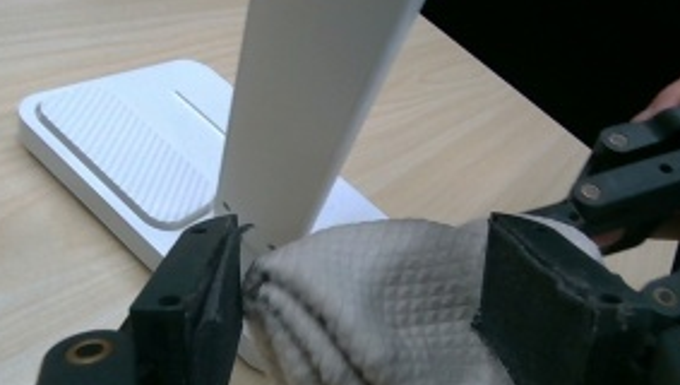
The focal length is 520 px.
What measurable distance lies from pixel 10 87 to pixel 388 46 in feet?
0.748

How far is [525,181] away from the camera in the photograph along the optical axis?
41.8cm

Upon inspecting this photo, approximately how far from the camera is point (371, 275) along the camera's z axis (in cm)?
11.1

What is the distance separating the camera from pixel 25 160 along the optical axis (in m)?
0.231

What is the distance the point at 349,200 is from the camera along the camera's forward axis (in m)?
0.280

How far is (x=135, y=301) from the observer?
7.0 centimetres

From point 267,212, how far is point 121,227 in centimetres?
7.7

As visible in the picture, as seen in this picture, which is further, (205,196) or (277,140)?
(205,196)

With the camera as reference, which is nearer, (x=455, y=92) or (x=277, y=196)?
(x=277, y=196)

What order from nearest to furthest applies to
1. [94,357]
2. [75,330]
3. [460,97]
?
[94,357] → [75,330] → [460,97]

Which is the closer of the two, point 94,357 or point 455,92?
point 94,357

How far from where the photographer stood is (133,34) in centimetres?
33.2

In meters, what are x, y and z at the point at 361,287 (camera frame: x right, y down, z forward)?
(0.004, 0.020, 0.106)

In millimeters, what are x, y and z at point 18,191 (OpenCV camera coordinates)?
(-139, 0, 219)

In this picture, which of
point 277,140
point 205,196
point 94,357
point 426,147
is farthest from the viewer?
point 426,147

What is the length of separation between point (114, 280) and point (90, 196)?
0.037m

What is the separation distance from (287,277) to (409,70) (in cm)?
39.2

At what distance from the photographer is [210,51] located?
0.356m

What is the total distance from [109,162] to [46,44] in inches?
4.62

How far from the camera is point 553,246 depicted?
88 mm

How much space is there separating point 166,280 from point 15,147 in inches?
7.96

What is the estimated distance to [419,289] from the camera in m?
0.111

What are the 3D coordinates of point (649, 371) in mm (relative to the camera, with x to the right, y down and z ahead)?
(40, 23, 67)
